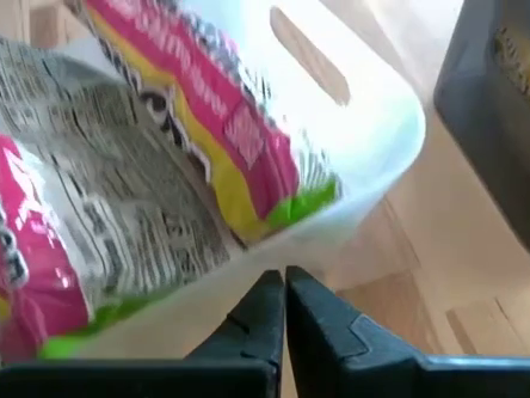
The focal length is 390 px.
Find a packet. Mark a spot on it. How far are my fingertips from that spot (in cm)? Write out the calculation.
Where the fingertips would meet: pixel (285, 281), depth ≈ 10.9 cm
Packet: pixel (209, 99), depth ≈ 12.9 cm
Ahead = object depth − fingertip depth = 12.9 − 10.9 = 2.0 cm
Right of the fingertips ≈ -2.3 cm
Down from the fingertips ≈ -5.7 cm
Distance = √(ahead² + right² + down²) = √(2.0² + (-2.3)² + (-5.7)²) = 6.5 cm
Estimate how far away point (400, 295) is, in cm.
17.2
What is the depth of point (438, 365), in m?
0.04
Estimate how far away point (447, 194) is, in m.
0.19
